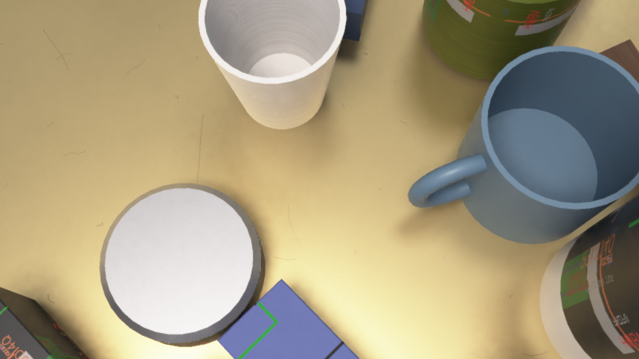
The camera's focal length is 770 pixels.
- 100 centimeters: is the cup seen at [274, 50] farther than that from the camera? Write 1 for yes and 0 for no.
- 0
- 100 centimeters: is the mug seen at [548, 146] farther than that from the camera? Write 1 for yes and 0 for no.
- 0
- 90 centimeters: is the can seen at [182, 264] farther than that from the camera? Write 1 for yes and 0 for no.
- 0
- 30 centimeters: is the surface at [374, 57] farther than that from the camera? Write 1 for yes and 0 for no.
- 1
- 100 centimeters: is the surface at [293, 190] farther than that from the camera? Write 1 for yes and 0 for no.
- 0
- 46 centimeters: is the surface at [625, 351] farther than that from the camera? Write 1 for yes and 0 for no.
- 0
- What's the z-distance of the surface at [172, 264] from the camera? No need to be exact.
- The depth is 40 centimeters.
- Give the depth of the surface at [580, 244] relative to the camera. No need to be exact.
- Looks like 38 centimeters.
